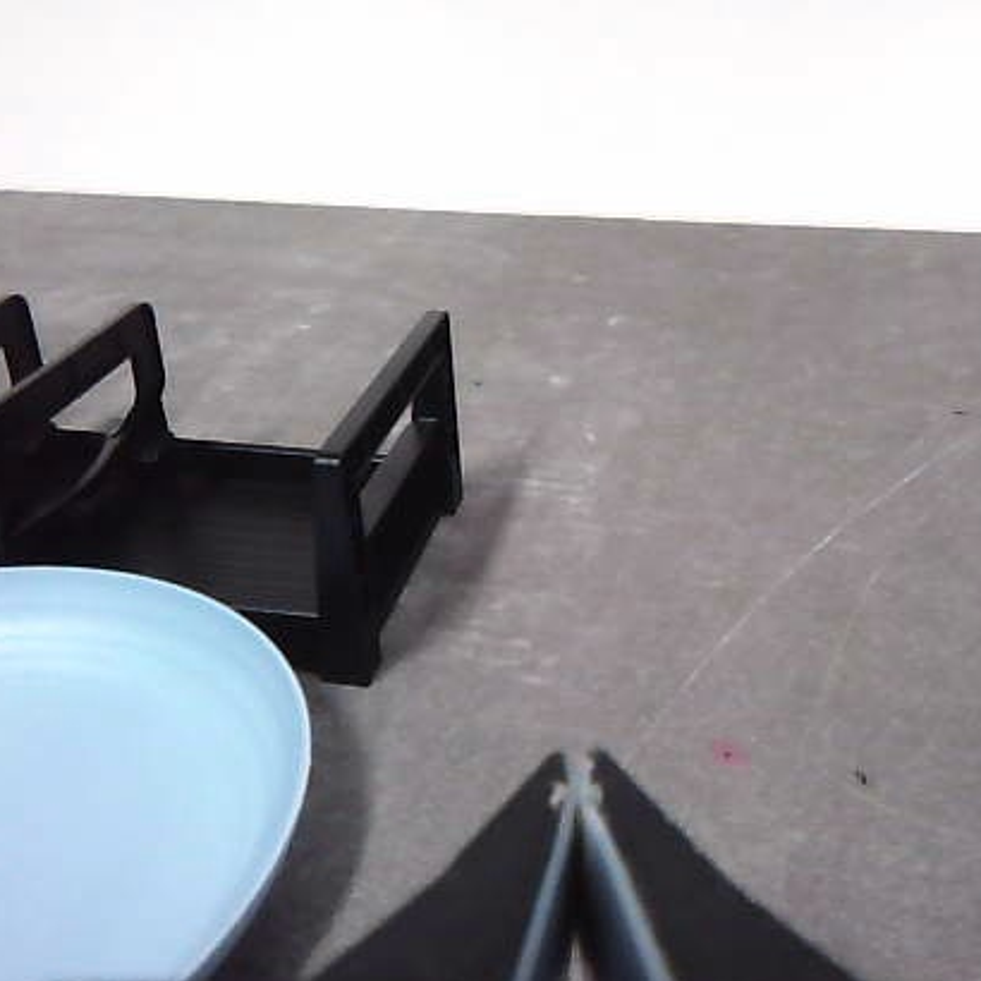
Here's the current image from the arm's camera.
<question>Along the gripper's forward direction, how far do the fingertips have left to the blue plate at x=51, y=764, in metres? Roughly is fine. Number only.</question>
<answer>0.15</answer>
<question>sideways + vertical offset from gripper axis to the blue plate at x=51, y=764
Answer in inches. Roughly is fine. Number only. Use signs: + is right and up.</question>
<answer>(-6, -4)</answer>
